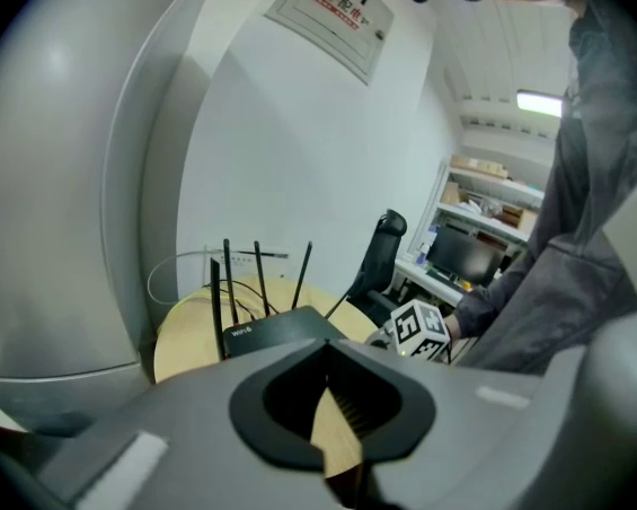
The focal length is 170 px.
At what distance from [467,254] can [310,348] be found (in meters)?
1.570

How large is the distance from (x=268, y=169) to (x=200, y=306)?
0.440m

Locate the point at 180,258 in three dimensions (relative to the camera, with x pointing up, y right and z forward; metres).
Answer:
(-0.009, -0.430, 0.453)

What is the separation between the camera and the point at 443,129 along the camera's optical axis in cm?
119.0

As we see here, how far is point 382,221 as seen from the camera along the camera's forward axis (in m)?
1.025

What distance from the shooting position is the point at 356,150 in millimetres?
637

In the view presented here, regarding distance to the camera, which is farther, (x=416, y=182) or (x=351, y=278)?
(x=416, y=182)

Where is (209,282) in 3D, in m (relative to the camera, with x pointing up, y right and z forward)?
(-0.093, -0.379, 0.530)

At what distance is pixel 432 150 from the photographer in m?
1.205

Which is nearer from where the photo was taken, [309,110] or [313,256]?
[309,110]

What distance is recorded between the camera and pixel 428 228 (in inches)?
59.40

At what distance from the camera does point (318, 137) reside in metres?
0.531

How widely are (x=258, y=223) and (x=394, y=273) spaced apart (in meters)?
1.228

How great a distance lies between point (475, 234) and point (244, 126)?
2.303m

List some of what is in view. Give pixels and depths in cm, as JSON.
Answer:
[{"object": "router", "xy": [282, 331], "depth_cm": 34.6}]

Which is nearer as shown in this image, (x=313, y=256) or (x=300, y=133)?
(x=300, y=133)

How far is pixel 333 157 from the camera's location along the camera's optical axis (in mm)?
596

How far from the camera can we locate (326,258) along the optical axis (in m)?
0.792
